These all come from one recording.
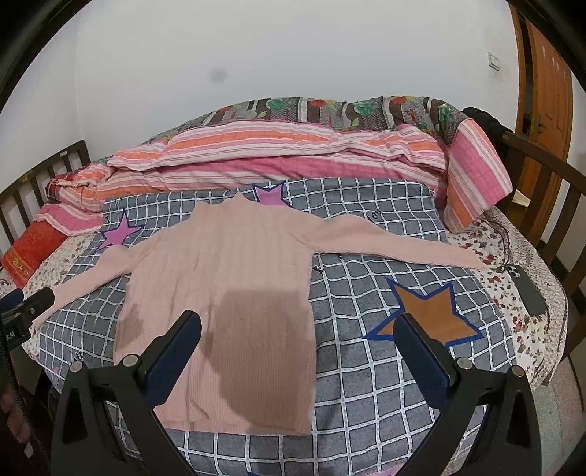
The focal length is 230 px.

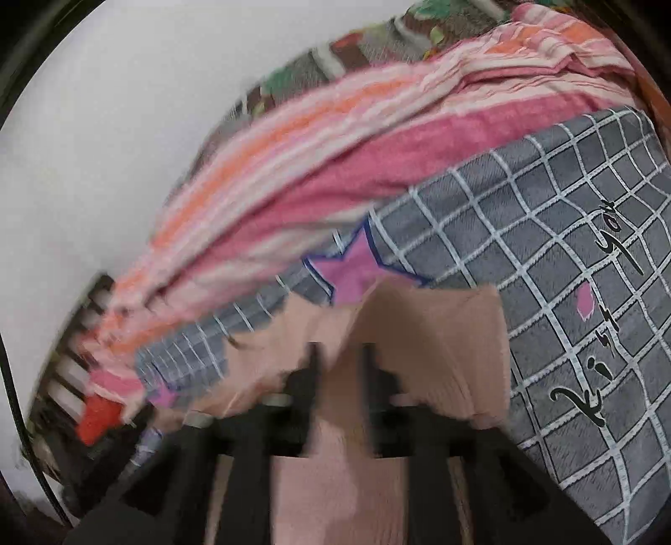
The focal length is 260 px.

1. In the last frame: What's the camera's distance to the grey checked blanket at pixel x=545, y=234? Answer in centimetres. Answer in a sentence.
That's 15.7 cm.
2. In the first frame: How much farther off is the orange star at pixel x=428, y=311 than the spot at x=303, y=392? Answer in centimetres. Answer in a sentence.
The orange star at pixel x=428, y=311 sits 6.4 cm further back.
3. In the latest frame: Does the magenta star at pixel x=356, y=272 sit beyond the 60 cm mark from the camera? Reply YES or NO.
NO.
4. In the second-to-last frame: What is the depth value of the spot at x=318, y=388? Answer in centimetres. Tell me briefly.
About 23.1 cm.
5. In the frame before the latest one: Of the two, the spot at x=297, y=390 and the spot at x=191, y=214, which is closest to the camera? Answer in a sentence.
The spot at x=297, y=390 is nearer.
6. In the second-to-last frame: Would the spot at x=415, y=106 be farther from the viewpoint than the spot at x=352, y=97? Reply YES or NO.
NO.
